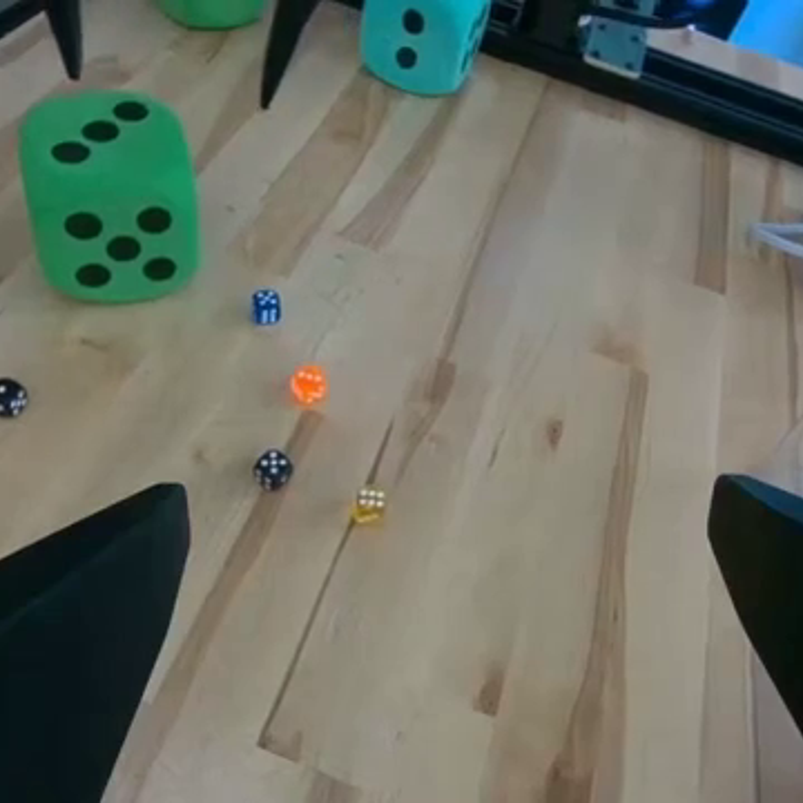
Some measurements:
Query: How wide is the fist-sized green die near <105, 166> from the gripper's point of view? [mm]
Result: That'd be about 77mm.
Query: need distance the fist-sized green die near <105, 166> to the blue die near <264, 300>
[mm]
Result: Looks like 101mm.
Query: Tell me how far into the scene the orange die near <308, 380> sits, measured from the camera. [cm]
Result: 36.9cm or so.
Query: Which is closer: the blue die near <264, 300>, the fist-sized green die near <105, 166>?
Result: The nearer one is the fist-sized green die.
